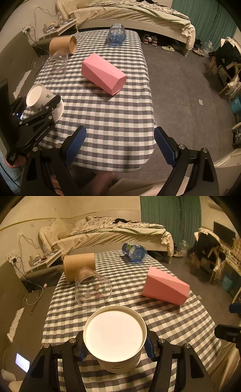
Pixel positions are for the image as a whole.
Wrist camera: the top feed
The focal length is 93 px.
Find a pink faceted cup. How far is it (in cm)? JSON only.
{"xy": [103, 75], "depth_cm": 17.6}
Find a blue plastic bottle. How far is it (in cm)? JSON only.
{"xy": [116, 33], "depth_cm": 27.3}
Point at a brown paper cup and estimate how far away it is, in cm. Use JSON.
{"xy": [64, 44], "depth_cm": 23.1}
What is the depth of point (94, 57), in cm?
18.7
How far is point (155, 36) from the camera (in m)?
1.163
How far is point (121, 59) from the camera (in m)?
0.271
